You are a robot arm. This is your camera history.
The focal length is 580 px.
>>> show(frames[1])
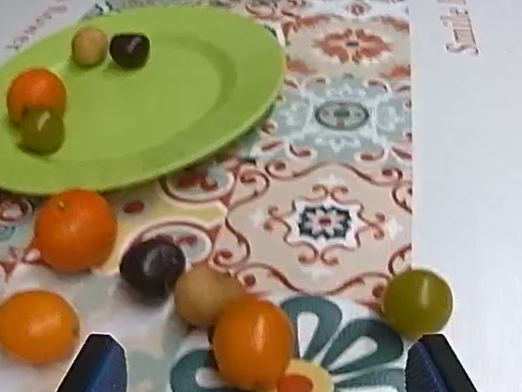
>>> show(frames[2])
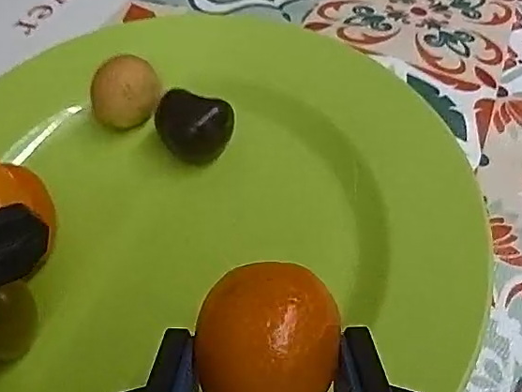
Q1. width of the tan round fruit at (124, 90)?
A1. approx. 2.9 centimeters

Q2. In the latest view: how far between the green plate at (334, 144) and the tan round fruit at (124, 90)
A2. approx. 8.2 centimeters

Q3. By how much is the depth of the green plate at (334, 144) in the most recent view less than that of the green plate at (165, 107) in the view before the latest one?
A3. 14.4 centimeters

